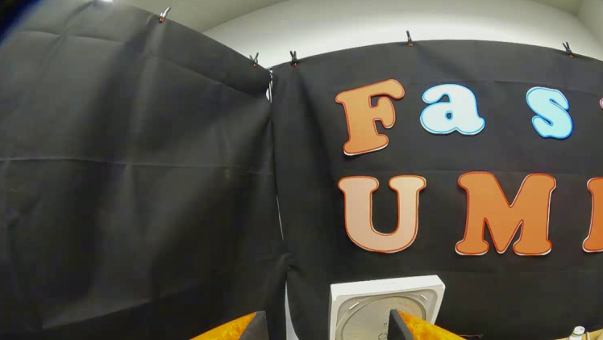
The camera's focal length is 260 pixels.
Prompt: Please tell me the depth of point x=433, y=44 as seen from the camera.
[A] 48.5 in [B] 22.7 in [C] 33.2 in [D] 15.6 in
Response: C

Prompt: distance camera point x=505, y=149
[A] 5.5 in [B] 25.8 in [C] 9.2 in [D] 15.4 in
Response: B

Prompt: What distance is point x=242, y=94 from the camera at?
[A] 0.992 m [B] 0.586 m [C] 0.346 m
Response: A

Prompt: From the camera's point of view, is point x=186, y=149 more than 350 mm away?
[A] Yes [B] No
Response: A

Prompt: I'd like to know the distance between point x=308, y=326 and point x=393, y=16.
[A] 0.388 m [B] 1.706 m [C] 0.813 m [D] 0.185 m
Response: B

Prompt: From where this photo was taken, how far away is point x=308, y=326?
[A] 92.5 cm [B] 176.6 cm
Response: A

